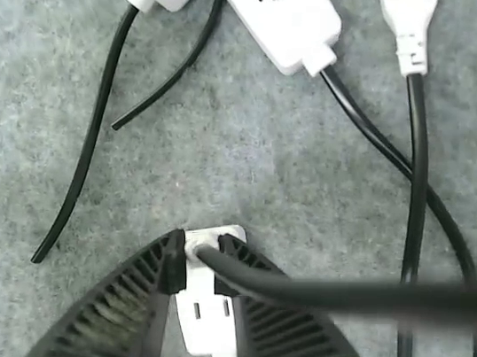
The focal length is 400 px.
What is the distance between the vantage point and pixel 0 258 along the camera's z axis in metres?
0.195

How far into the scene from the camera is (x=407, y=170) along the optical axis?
0.162 metres

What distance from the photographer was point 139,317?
9.1 centimetres

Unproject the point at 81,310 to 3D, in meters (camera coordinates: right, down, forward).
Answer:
(-0.036, 0.030, 0.090)

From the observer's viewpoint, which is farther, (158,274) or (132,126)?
(132,126)

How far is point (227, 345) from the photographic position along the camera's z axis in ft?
0.521

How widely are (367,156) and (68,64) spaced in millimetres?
142

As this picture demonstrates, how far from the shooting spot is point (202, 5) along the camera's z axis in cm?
17.7

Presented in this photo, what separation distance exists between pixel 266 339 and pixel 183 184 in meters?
0.106

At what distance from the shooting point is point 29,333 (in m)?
0.199

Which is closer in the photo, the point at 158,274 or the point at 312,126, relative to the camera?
the point at 158,274

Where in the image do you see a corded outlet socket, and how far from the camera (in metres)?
[204,319], 0.158 metres

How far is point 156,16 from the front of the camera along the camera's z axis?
0.177 meters

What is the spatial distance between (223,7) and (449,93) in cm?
10.1

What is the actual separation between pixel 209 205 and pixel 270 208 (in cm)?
2.7

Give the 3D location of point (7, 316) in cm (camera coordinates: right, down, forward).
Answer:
(-11.6, 6.9, 19.8)

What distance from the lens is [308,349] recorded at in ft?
0.277
